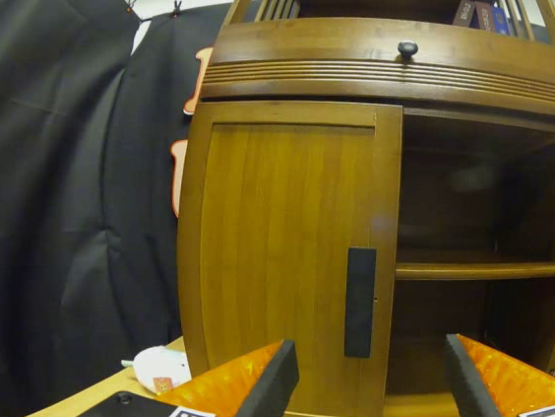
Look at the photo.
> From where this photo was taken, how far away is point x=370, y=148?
Looks like 36.5 centimetres.
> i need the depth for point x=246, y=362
Point x=246, y=362 sits about 12.8 centimetres away.
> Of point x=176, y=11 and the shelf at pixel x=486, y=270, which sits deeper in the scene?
Point x=176, y=11 is the more distant one.
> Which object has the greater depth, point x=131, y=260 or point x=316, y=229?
Point x=131, y=260, I'd say.
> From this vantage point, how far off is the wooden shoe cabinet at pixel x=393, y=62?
The wooden shoe cabinet at pixel x=393, y=62 sits about 35.6 centimetres away.
